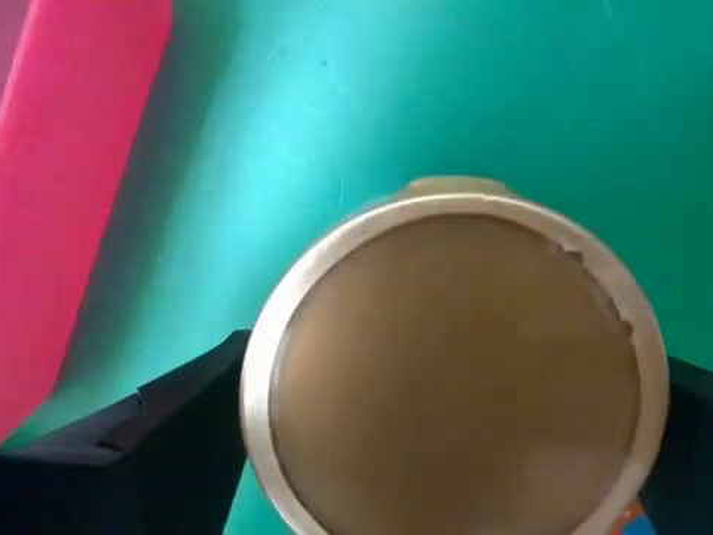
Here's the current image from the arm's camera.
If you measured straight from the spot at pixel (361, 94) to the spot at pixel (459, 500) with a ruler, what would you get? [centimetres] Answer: That's roughly 13.1 centimetres.
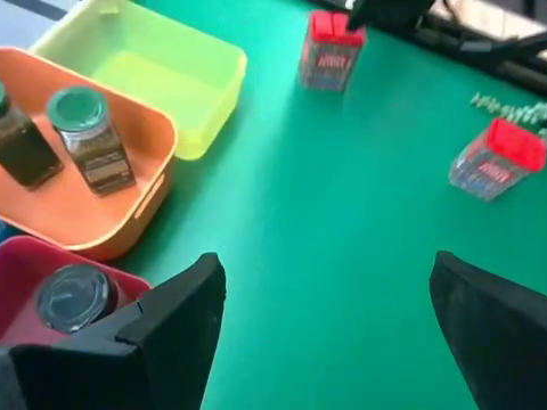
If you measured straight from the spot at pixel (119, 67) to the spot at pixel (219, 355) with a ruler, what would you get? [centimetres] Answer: That's roughly 35.0 centimetres.
